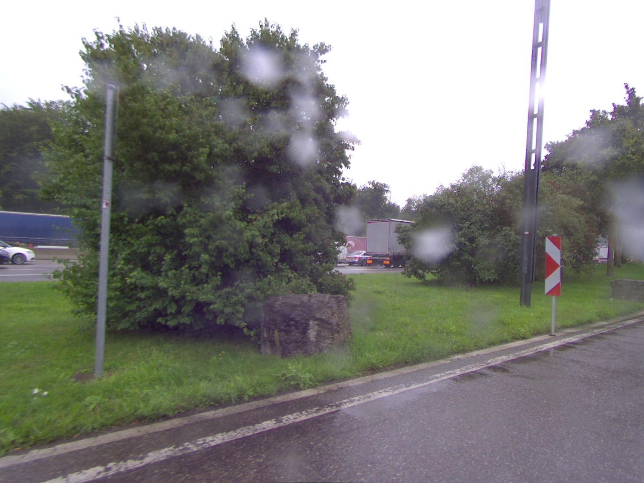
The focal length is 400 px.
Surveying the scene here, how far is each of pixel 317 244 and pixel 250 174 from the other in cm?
170

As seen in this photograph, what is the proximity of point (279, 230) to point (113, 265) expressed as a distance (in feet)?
8.03

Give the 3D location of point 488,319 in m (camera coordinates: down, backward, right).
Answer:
(1.37, -7.32, 3.06)

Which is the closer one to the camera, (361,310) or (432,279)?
(361,310)

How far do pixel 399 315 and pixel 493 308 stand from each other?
2.59 metres

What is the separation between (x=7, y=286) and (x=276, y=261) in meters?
10.1

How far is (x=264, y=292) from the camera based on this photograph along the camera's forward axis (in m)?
5.15

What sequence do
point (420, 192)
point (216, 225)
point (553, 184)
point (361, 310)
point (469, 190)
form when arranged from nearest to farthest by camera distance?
point (216, 225), point (361, 310), point (469, 190), point (420, 192), point (553, 184)

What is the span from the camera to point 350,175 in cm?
769

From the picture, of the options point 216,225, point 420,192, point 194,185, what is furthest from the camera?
point 420,192

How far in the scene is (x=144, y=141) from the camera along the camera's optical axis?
4.91m

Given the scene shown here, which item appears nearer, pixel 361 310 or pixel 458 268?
pixel 361 310

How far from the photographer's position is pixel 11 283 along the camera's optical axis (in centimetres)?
1166

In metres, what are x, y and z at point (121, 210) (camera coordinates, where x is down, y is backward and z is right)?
(-0.43, -5.67, -2.89)

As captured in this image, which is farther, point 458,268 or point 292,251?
point 458,268

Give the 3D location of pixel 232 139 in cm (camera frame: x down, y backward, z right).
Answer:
(-134, -539, -122)

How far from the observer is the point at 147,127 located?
4737 mm

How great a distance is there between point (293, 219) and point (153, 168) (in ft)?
6.61

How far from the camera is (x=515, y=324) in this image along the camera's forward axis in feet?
22.8

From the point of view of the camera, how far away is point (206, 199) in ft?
17.0

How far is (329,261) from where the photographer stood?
767cm

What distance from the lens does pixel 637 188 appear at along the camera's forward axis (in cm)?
1692

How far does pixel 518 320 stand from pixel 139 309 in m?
6.44
